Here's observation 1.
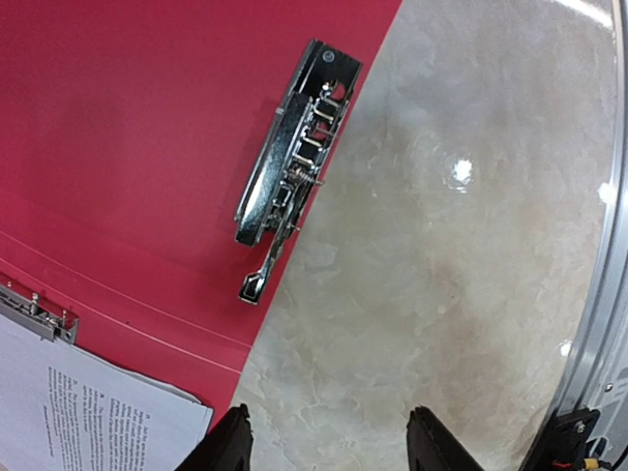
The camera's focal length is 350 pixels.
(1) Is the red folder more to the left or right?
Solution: Left.
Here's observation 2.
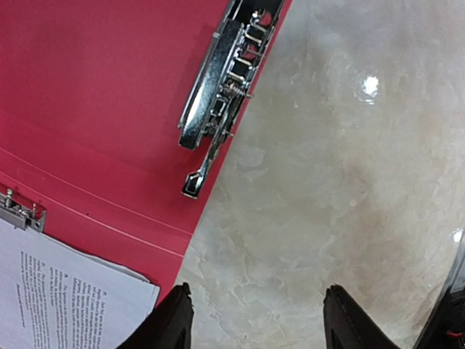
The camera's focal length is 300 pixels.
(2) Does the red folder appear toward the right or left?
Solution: Left.
